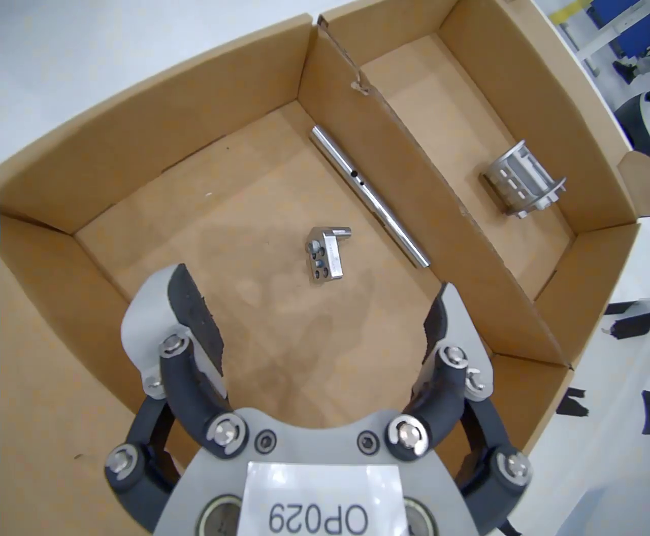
- farther item, the small metal bracket @ [328, 253] vs point [63, 326]: the small metal bracket @ [328, 253]
- which nearer point [507, 286] or the slotted metal cylinder @ [522, 180]: point [507, 286]
- the long shiny rod @ [369, 194] depth (from camera): 20.3 cm
- farther item, point [473, 400] vs point [222, 241]: point [222, 241]
- d(the slotted metal cylinder @ [522, 180], point [63, 326]): 34.7 cm
- camera range to point [172, 53]: 18.7 cm
